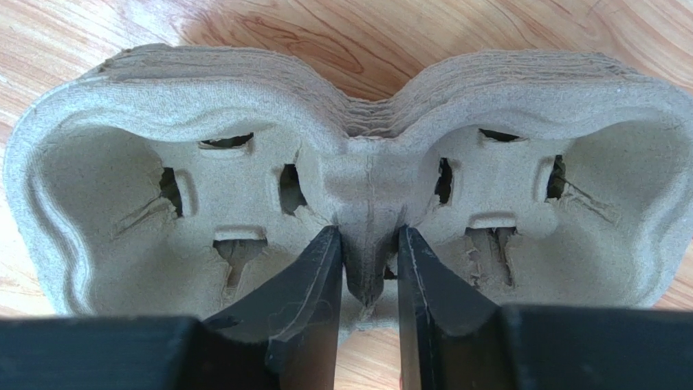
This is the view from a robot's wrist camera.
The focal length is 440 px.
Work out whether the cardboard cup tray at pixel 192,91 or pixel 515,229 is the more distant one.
Pixel 515,229.
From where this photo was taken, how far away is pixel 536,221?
About 18.5 cm.
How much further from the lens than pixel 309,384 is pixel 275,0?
About 10.7 cm.
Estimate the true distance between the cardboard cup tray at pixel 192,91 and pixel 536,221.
About 14.4 cm.
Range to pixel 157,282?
About 17.3 cm.
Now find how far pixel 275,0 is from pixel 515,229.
About 13.9 cm.
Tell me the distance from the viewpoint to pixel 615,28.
About 17.4 cm.
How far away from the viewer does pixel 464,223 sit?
About 18.8 cm.
